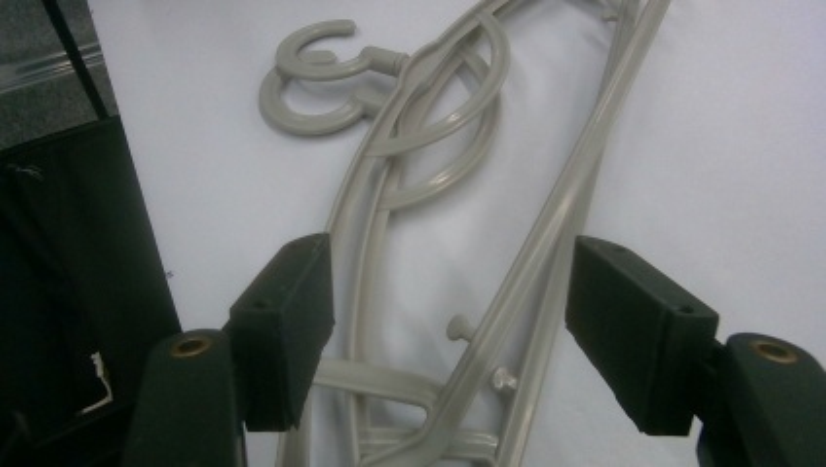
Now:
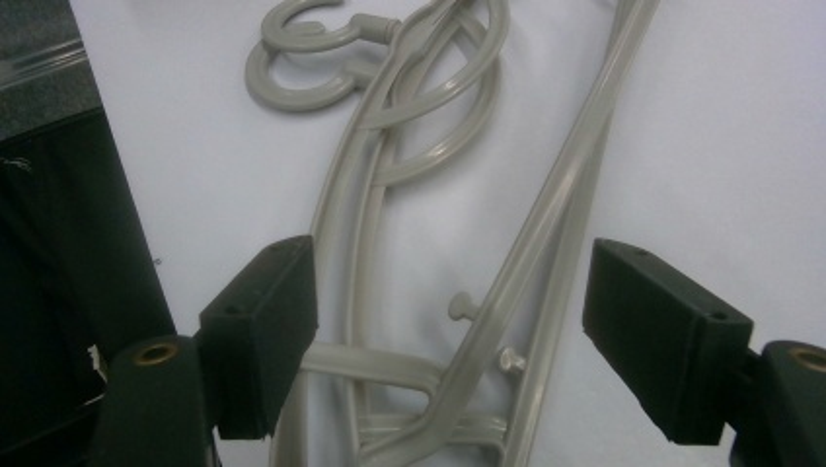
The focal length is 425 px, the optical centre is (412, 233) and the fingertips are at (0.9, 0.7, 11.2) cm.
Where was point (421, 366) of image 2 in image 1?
[420, 383]
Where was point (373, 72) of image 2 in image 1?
[380, 102]
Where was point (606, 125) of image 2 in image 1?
[598, 160]
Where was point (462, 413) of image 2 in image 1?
[457, 428]
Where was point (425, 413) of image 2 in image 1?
[422, 427]
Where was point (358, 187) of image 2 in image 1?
[364, 210]
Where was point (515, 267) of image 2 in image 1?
[513, 286]
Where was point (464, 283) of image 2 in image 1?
[462, 306]
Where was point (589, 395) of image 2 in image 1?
[576, 415]
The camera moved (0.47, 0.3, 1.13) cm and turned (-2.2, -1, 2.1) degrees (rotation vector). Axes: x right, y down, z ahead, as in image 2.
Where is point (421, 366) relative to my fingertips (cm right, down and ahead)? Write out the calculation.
In image 1: (420, 383)
Lens distortion: small
Corrected for the turn = (420, 383) rotated by (2.2, 1, -2.1) degrees = (432, 364)
Shift in x = 432 - 421 = 11 px
Pixels from centre = 432 - 412 = 20 px
Depth = (focal length * move right - pixels from centre * move ahead) / shift = (425 * 0.47 - 20 * 1.13) / 11 = (199.75 - 22.6) / 11 = 177.15 / 11 = 16.1 cm
Right of the camera = (x - centre x) * depth / focal length = (421 - 412) * 16.1 / 425 = 0.3 cm
Down from the camera = (y - centre y) * depth / focal length = (366 - 233) * 16.1 / 425 = 5.0 cm
Offset = (right, down, depth) - fingertips = (0.3, 5.0, 16.1) - (0.9, 0.7, 11.2) = (-0.6, 4.3, 4.9) cm
Between the fingers? no
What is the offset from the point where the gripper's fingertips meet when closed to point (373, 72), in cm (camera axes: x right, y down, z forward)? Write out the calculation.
In image 1: (380, 102)
Lens distortion: small
Corrected for the turn = (380, 102) rotated by (2.2, 1, -2.1) degrees = (382, 85)
Shift in y = 85 - 72 = 13 px
Pixels from centre = 85 - 233 = -148 px
Depth = (focal length * move down - pixels from centre * move ahead) / shift = (425 * 0.3 - (-148) * 1.13) / 13 = (127.5 - (-167.24)) / 13 = 294.74 / 13 = 22.7 cm
Right of the camera = (x - centre x) * depth / focal length = (373 - 412) * 22.7 / 425 = -2.1 cm
Down from the camera = (y - centre y) * depth / focal length = (72 - 233) * 22.7 / 425 = -8.6 cm
Offset = (right, down, depth) - fingertips = (-2.1, -8.6, 22.7) - (0.9, 0.7, 11.2) = (-3.0, -9.3, 11.5) cm
Between the fingers? no
